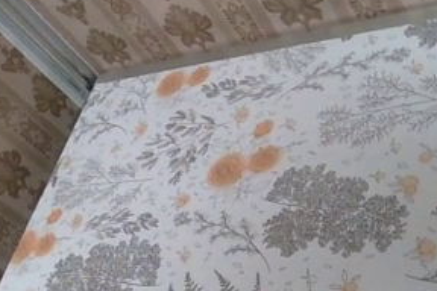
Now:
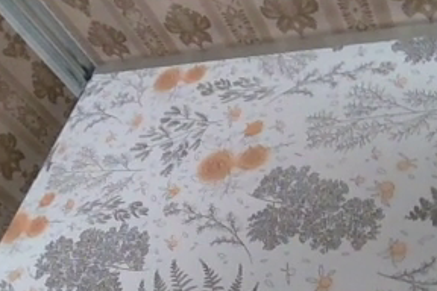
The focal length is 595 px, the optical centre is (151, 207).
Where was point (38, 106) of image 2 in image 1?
[41, 120]
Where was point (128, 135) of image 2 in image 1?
[133, 144]
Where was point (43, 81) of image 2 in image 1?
[44, 94]
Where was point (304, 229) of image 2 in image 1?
[323, 232]
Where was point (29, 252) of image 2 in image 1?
[38, 272]
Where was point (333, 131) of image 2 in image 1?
[347, 125]
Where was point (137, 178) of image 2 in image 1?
[145, 188]
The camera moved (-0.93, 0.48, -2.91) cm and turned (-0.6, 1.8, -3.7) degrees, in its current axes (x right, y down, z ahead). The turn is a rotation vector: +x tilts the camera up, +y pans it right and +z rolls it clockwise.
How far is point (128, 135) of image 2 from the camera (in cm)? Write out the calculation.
In image 1: (133, 144)
Lens distortion: small
With the camera's turn undone = (133, 144) rotated by (0.6, -1.8, 3.7) degrees = (119, 136)
Parallax in x = 119 - 128 = -9 px, too small to triangulate
Depth by eye: about 72.8 cm
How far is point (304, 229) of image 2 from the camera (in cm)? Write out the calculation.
In image 1: (323, 232)
Lens distortion: small
With the camera's turn undone = (323, 232) rotated by (0.6, -1.8, 3.7) degrees = (301, 236)
Parallax in y = 236 - 229 = 7 px, too small to triangulate
Depth by eye: about 51.4 cm
